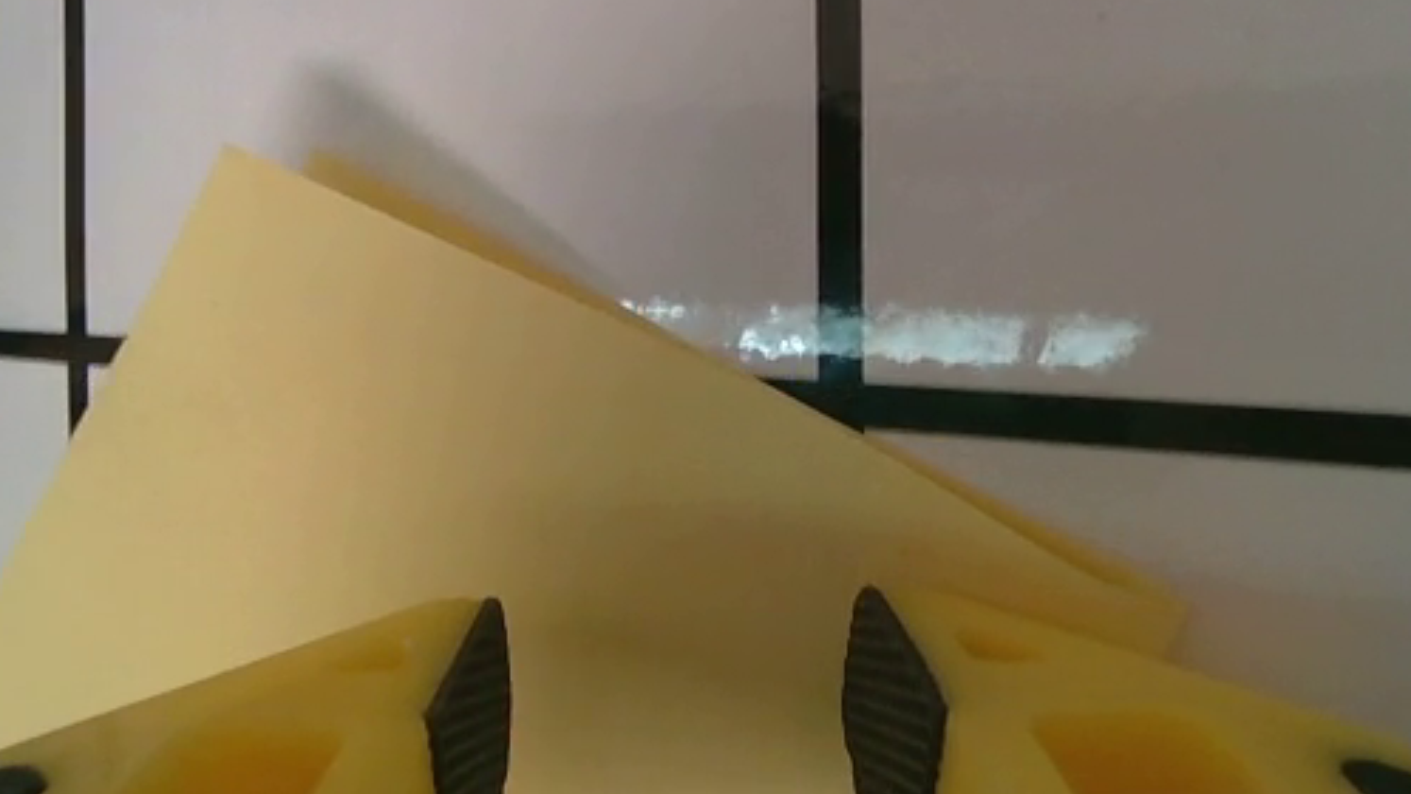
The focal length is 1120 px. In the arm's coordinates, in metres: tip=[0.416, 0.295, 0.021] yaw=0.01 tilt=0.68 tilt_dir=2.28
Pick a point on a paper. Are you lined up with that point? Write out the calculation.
Paper: at (491, 455)
Going straight down, the gripper lands at: (721, 627)
Error right in the image ≈ -0.024 m
Error up in the image ≈ 0.014 m
Image right, in the arm's axes = (cos(yaw), sin(yaw)) = (cos(0.01), sin(0.01)) = (1.000, 0.010)
Image up, in the arm's axes = (-sin(yaw), cos(yaw)) = (-0.010, 1.000)
Move = error right * image right + error up * image up = -0.024 * (1.000, 0.010) + 0.014 * (-0.010, 1.000) = (-0.024, 0.014) m
New position = tip + move = (0.416, 0.295) + (-0.024, 0.014) = (0.392, 0.309) m
Distance to move = sqrt((-0.024)^2 + 0.014^2) = 0.028 m
Lined up (within 0.02 m)? 0.028 >= 0.02, so no
